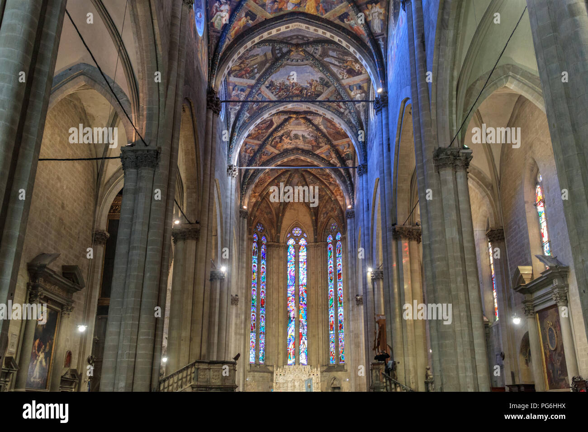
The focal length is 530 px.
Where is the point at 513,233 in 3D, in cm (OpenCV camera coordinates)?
(748, 59, 1820)

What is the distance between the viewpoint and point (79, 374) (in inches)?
693

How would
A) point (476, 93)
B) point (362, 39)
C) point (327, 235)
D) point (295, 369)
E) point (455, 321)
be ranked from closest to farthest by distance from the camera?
point (455, 321)
point (476, 93)
point (362, 39)
point (295, 369)
point (327, 235)

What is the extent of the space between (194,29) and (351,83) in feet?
31.9

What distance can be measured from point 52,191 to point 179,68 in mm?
6024

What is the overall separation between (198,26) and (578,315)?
14.8 m

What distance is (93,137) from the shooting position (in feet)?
60.1

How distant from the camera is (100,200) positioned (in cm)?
1945

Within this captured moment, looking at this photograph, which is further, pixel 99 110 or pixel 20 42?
pixel 99 110

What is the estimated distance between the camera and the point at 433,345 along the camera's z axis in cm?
1158

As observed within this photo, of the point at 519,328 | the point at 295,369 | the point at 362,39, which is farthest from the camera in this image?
the point at 295,369

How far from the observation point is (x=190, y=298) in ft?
54.3

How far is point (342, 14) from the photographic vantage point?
69.5ft

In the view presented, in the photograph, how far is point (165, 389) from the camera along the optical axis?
40.8ft

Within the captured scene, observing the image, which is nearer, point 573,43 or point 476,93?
point 573,43

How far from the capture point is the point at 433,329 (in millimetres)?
11547

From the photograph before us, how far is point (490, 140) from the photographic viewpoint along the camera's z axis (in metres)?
18.8

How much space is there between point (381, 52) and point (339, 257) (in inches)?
721

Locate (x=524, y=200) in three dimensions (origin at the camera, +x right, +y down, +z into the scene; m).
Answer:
(7.48, -0.51, 17.34)

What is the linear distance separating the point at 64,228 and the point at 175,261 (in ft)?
12.1

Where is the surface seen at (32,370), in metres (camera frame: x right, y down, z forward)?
(-7.35, 4.34, 15.01)

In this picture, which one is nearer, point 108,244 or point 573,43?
point 573,43

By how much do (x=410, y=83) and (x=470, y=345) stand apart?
7.72 meters
